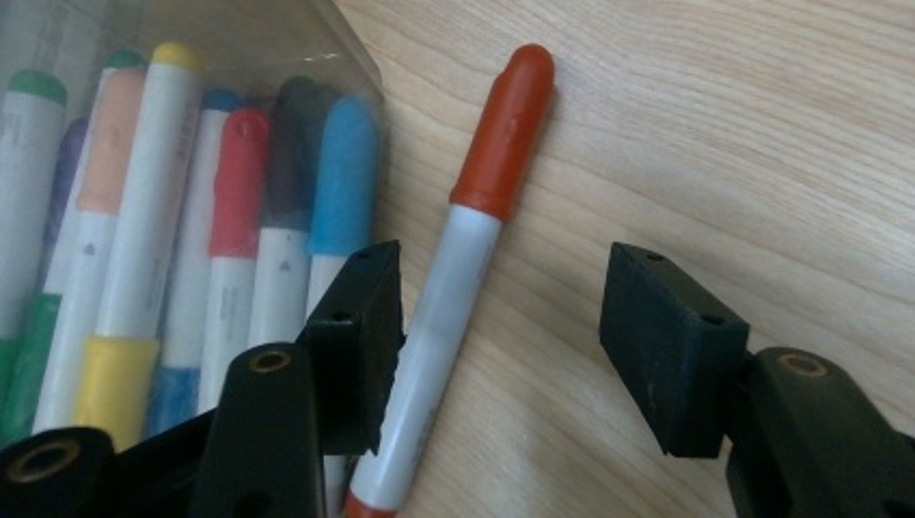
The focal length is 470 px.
Q1. To keep a napkin apart from the red-capped marker at (247, 132), which side of the photo, left or right, should it be placed on?
A1. Right.

Q2. Would turning the camera to the right make the red-capped marker at (247, 132) drift toward the edge of the frame?
A2. Yes.

